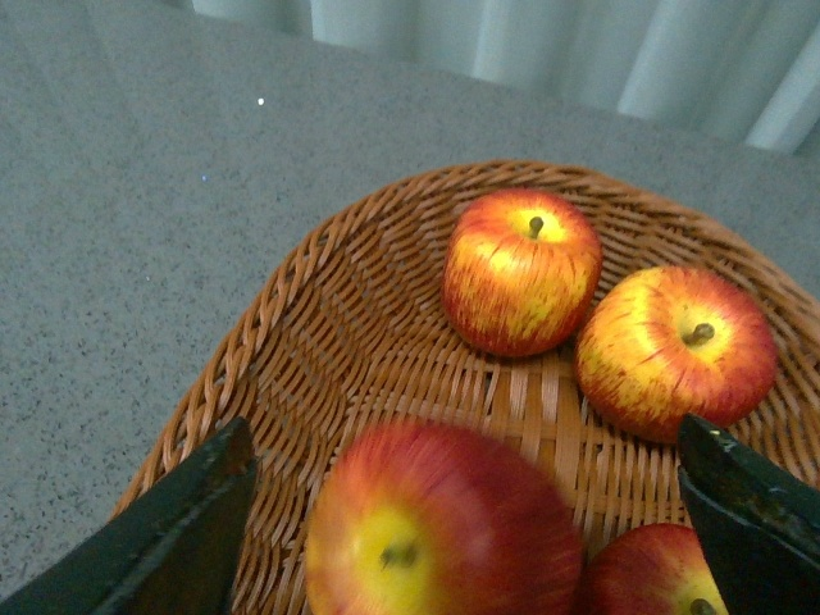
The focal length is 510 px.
left/right distance from the fingertips to the apple at [522, 262]

1.4 inches to the right

Quick one: lateral offset from the jaws to the wicker basket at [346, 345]?

1.5 inches to the left

How much farther forward along the gripper's pointing direction is the wicker basket than the fingertips?

about 4.6 inches

Would moving the gripper 9 inches in its pointing direction leave it still before the apple at [522, 262]? Answer yes or no.

no

